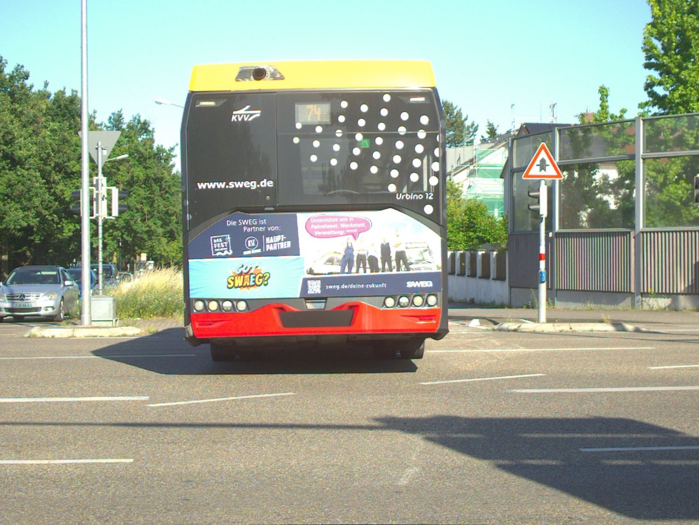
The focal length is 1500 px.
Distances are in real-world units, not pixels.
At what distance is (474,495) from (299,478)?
120 centimetres

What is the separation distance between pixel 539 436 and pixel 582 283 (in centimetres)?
3423

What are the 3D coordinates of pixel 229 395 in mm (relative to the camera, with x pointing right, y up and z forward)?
(-1069, -1176, 13374)

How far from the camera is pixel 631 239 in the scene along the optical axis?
42436mm

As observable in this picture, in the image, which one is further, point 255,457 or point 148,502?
point 255,457

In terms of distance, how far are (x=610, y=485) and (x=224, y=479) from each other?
234cm

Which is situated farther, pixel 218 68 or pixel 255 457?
pixel 218 68

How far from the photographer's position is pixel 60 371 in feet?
53.2

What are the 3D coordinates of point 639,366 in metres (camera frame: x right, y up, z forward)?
(3.08, -1.10, 15.89)

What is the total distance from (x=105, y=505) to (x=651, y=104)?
37.7 metres

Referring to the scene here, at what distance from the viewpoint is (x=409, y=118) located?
13929 mm

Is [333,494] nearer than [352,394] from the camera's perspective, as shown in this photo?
Yes

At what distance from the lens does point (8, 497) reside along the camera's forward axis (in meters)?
8.61

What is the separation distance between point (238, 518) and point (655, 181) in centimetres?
3513

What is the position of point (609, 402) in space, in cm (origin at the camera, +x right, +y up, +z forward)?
(224, -119, 1287)

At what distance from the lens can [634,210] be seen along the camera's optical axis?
42.7m

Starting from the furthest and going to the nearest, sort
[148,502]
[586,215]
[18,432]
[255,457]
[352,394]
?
[586,215]
[352,394]
[18,432]
[255,457]
[148,502]

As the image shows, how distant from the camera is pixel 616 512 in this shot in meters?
8.12

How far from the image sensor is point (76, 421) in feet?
38.2

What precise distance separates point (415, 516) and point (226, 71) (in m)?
6.86

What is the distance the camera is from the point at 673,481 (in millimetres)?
9032

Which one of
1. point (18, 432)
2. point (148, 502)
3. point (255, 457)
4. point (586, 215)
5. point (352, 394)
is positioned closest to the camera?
point (148, 502)

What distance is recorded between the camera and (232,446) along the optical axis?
411 inches
